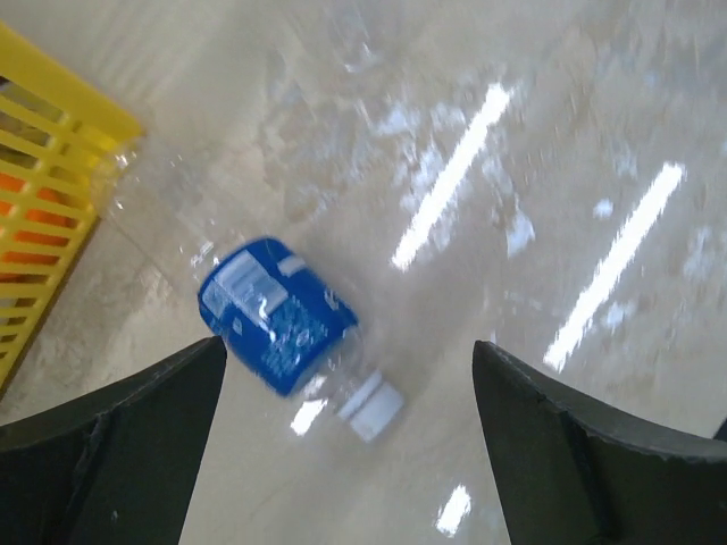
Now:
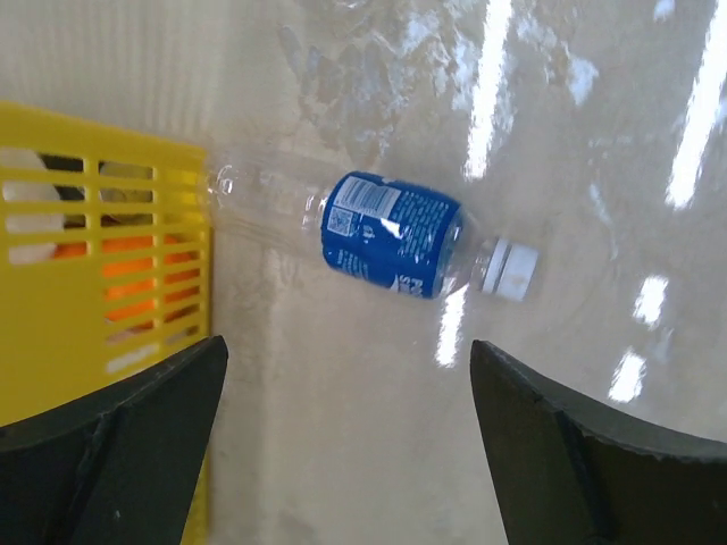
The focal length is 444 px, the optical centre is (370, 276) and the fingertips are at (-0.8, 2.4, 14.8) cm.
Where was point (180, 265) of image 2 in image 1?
[45, 226]
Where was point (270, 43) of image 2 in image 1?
[257, 59]
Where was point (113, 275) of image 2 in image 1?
out of view
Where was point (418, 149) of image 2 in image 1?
[352, 225]
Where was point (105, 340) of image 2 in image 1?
out of view
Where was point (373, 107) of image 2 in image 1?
[327, 166]
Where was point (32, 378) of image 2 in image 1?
out of view
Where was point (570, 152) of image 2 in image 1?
[486, 294]
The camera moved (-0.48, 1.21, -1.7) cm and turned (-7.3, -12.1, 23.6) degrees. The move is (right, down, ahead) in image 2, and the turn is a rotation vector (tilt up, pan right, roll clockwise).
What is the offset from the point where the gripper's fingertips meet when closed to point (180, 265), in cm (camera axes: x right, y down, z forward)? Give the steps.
Match in image 1: (45, 226)
Lens distortion: small, but there's too little parallax to triangulate reliably
Depth by eye ≈ 31.7 cm
Right of the camera = (x - centre x) · depth / focal length = (180 - 370) · 31.7 / 444 = -13.6 cm
Down from the camera = (y - centre y) · depth / focal length = (265 - 276) · 31.7 / 444 = -0.8 cm
From the fingertips = (right, down, depth) - fingertips = (-13.6, -0.8, 31.7) - (-0.8, 2.4, 14.8) = (-12.8, -3.2, 16.9) cm
Between the fingers? no
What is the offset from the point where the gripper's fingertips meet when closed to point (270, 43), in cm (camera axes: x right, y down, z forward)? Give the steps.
Match in image 1: (257, 59)
Lens distortion: small, but there's too little parallax to triangulate reliably
Depth by eye ≈ 30.7 cm
Right of the camera ≈ -7.0 cm
Down from the camera ≈ -16.3 cm
From the fingertips = (right, down, depth) - fingertips = (-7.0, -16.3, 30.7) - (-0.8, 2.4, 14.8) = (-6.2, -18.7, 15.9) cm
Between the fingers? no
